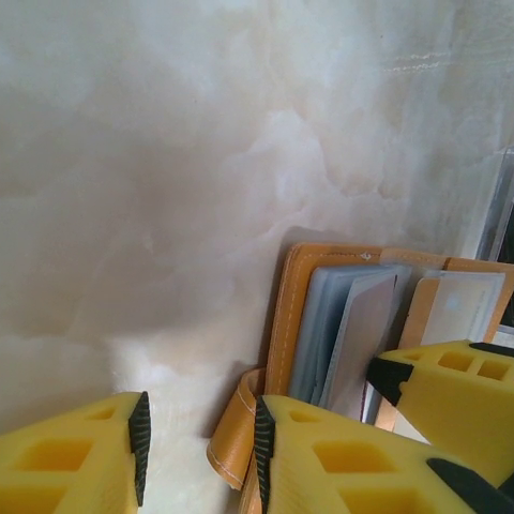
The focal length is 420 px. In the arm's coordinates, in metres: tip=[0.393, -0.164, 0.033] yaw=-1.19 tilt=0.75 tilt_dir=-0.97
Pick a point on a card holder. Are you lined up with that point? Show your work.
Card holder: pixel (229, 450)
Where the gripper would land if it went straight down: (158, 382)
Gap right in the image ~ 0.018 m
Gap up in the image ~ -0.025 m
Image right, in the arm's axes = (cos(yaw), sin(yaw)) = (cos(-1.19), sin(-1.19)) = (0.372, -0.928)
Image up, in the arm's axes = (-sin(yaw), cos(yaw)) = (0.928, 0.372)
Move = gap right * image right + gap up * image up = 0.018 * (0.372, -0.928) + (-0.025) * (0.928, 0.372) = (-0.017, -0.026) m
New position = tip + move = (0.393, -0.164) + (-0.017, -0.026) = (0.376, -0.190) m
Distance to move = sqrt((-0.017)**2 + (-0.026)**2) = 0.031 m
Lined up (within 0.02 m)? 0.031 >= 0.02, so no
